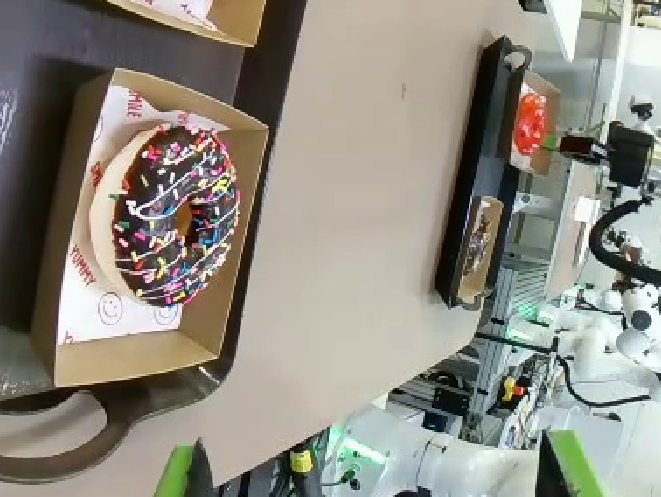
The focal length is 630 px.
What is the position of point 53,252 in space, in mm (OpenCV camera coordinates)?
(-128, 2, 273)

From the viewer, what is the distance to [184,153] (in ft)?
0.989

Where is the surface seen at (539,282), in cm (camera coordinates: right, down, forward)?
(94.2, 15.5, 275.3)

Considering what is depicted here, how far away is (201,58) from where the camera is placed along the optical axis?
13.81 inches

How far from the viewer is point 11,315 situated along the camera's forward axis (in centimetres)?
27.4

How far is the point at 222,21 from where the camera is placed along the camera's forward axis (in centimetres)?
34.2

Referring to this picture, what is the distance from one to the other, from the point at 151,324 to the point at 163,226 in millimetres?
81

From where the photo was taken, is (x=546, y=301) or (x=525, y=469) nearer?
(x=525, y=469)

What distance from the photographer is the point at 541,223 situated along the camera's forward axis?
282.3 centimetres

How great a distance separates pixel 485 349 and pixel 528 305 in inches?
16.59

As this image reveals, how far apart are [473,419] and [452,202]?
200.8cm

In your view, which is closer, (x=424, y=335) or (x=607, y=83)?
(x=424, y=335)

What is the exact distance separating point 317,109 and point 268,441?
282 millimetres

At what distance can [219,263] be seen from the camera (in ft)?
1.144

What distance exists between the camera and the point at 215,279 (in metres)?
0.376

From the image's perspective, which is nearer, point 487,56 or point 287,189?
point 287,189

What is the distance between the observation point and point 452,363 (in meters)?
2.611

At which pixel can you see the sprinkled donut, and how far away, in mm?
(175, 216), 311 mm
